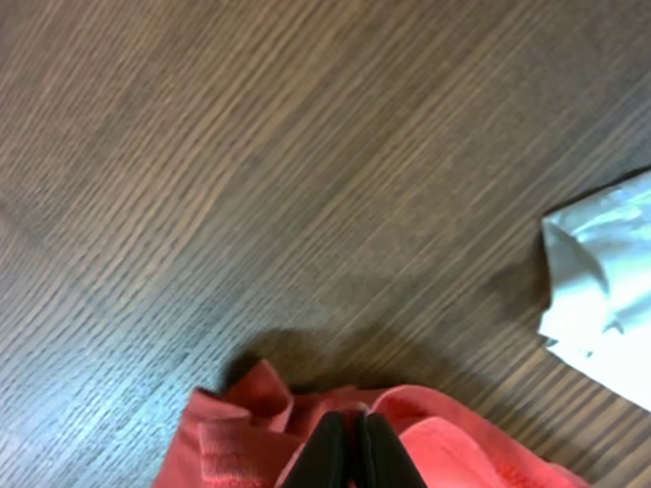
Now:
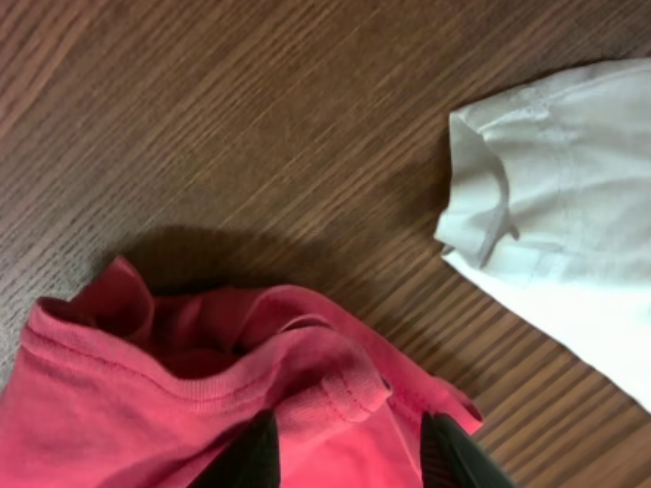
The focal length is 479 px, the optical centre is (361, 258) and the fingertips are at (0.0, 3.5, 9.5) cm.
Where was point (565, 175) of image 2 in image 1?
out of view
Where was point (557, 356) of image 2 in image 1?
out of view
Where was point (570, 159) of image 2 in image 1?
out of view
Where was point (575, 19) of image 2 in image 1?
out of view
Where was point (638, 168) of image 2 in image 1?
out of view
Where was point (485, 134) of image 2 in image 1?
[579, 236]
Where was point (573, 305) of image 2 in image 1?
out of view
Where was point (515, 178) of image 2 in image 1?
[613, 275]
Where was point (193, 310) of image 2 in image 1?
[323, 408]
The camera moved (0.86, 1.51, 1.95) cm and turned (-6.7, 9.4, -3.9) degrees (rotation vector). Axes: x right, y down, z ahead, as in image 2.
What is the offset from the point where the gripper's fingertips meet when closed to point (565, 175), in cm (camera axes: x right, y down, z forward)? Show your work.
Match in image 1: out of view, so can't triangulate
Depth ≈ 13.7 cm
Right of the camera = (x − centre x) × depth ÷ focal length = (565 − 361) × 13.7 ÷ 479 = 5.8 cm
Down from the camera = (y − centre y) × depth ÷ focal length = (175 − 258) × 13.7 ÷ 479 = -2.4 cm
Offset = (right, down, depth) − fingertips = (5.8, -2.4, 13.7) − (0.0, 3.5, 9.5) = (5.8, -5.9, 4.2) cm
Between the fingers? no
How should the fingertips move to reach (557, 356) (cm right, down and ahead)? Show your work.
Match in image 1: out of view, so can't triangulate
Depth ≈ 17.1 cm
Right of the camera = (x − centre x) × depth ÷ focal length = (557 − 361) × 17.1 ÷ 479 = 7.0 cm
Down from the camera = (y − centre y) × depth ÷ focal length = (356 − 258) × 17.1 ÷ 479 = 3.5 cm
Offset = (right, down, depth) − fingertips = (7.0, 3.5, 17.1) − (0.0, 3.5, 9.5) = (7.0, 0.0, 7.6) cm
Between the fingers? no
